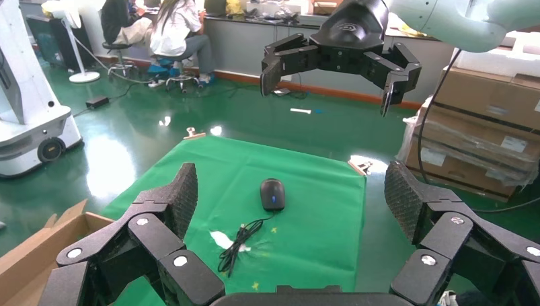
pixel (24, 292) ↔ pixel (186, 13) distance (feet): 9.0
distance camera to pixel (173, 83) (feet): 10.5
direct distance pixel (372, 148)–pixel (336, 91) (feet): 3.2
